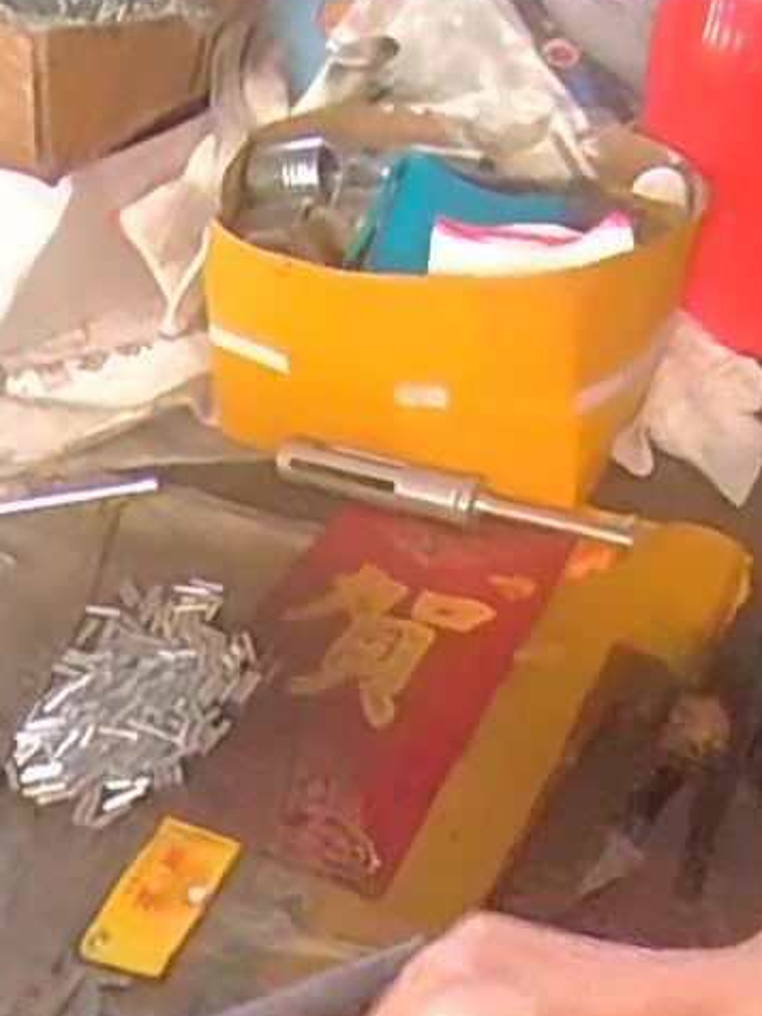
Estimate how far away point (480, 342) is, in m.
0.449
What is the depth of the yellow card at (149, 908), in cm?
33.5
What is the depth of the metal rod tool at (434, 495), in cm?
46.4
